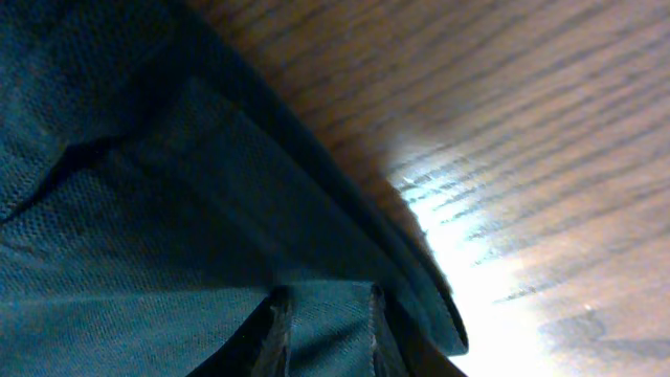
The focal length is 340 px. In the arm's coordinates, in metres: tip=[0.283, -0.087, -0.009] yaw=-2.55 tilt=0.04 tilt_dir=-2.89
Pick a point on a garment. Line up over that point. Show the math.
Garment: at (190, 221)
Spot straight below the gripper: (330, 305)
Gap right in the picture ≈ -0.034 m
Gap up in the picture ≈ 0.028 m
Picture right, in the arm's axes = (cos(yaw), sin(yaw)) = (cos(-2.55), sin(-2.55)) = (-0.830, -0.558)
Picture up, in the arm's axes = (-sin(yaw), cos(yaw)) = (0.558, -0.830)
Move = gap right × picture right + gap up × picture up = -0.034 × (-0.830, -0.558) + 0.028 × (0.558, -0.830) = (0.044, -0.004) m
Goal = tip + move = (0.283, -0.087) + (0.044, -0.004) = (0.327, -0.091) m
Length of the move = √(0.044² + (-0.004)²) = 0.044 m
Lined up before the move (within 0.02 m)? 0.044 ≥ 0.02, so no
